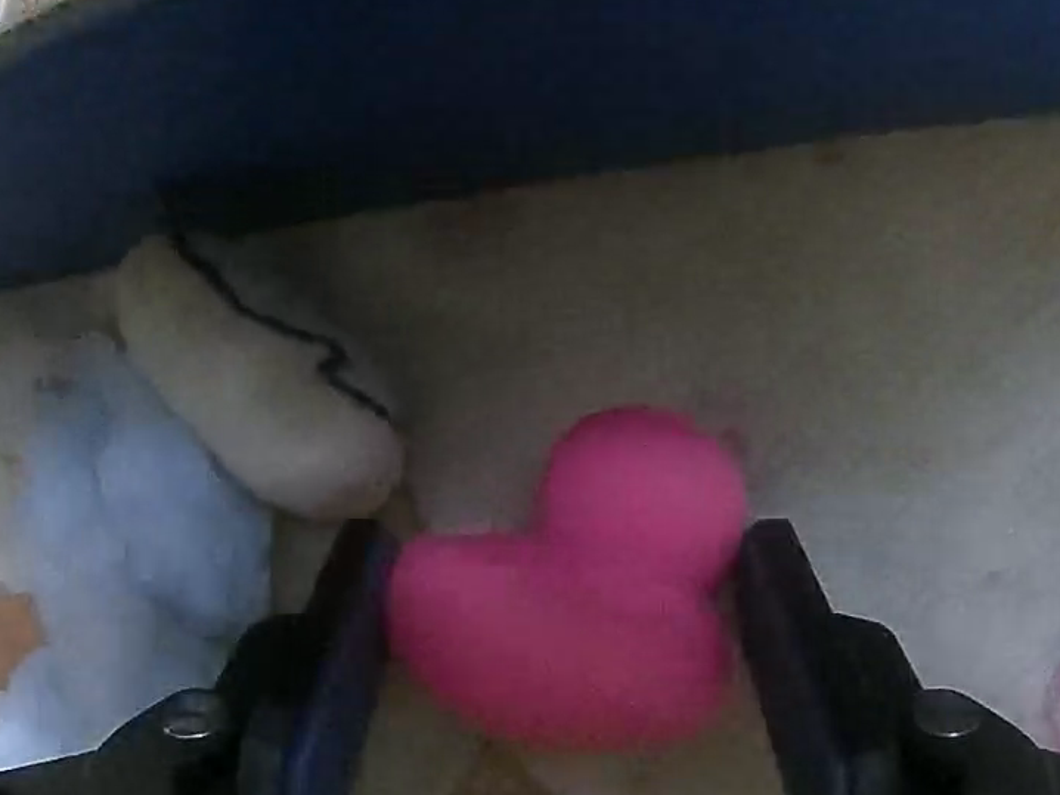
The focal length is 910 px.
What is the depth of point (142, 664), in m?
0.105
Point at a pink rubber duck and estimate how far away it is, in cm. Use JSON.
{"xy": [579, 606], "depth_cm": 10.6}
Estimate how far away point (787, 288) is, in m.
0.143
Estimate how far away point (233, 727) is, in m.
0.077
